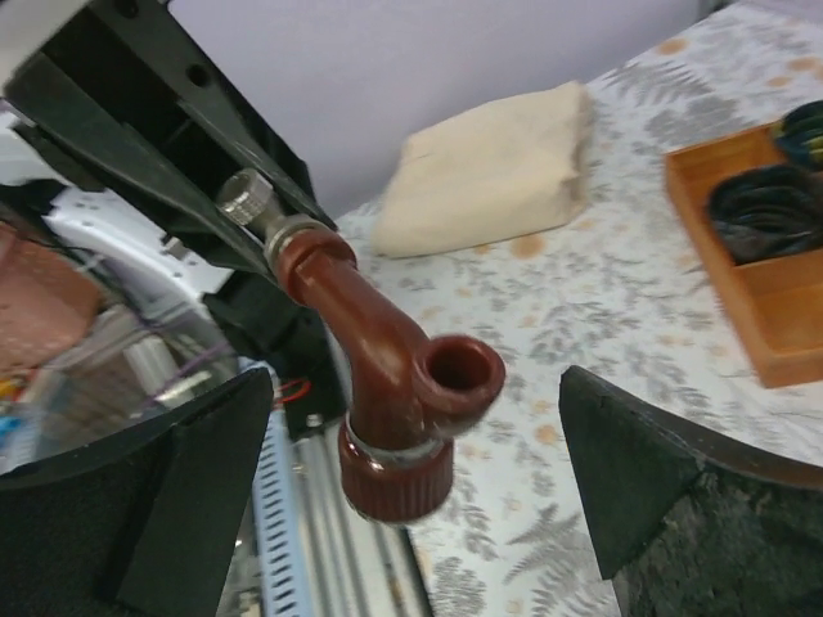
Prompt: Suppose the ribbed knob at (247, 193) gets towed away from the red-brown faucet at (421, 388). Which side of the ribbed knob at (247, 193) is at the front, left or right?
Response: left

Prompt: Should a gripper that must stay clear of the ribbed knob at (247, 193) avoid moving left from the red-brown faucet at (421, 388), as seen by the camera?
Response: yes

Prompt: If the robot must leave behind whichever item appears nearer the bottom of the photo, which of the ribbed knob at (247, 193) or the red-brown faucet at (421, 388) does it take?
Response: the ribbed knob

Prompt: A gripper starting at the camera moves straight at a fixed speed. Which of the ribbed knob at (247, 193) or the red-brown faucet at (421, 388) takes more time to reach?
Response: the ribbed knob

